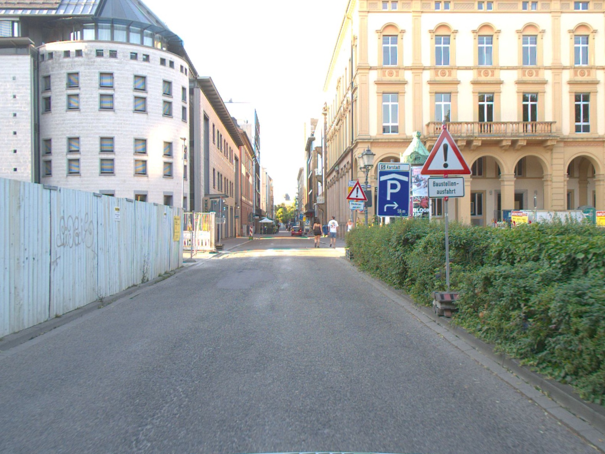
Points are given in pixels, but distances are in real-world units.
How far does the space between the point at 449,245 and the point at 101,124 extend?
29.0 metres

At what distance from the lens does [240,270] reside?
70.5 ft

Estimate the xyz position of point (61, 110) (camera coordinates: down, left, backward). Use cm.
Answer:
(-654, 1425, -3636)

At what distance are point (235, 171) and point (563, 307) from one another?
73.7 metres

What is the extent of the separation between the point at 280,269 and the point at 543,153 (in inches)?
1226

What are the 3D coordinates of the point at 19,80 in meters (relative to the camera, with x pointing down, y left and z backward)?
(-8.03, 16.35, -35.55)

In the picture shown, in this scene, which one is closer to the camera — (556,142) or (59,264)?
(59,264)

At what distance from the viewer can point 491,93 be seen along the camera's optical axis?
4533 cm

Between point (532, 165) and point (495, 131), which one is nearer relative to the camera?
point (495, 131)

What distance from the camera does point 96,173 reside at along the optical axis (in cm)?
3615

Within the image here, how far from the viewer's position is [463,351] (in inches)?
311

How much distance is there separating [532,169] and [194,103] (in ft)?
88.8

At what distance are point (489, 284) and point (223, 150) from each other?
5414 cm

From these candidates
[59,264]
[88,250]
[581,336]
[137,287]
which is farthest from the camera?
[137,287]

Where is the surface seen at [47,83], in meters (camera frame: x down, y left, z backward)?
(-8.24, 15.39, -37.13)

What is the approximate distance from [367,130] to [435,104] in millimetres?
5381

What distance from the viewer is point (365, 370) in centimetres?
666

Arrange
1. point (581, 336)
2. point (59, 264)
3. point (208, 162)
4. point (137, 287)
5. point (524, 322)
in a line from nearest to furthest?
point (581, 336), point (524, 322), point (59, 264), point (137, 287), point (208, 162)

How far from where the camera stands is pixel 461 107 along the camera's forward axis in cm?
4527

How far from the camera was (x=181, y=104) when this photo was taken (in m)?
39.6

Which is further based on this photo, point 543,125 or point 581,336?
point 543,125

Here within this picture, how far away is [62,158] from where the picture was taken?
36.3m

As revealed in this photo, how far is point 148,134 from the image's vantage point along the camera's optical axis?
3739 centimetres
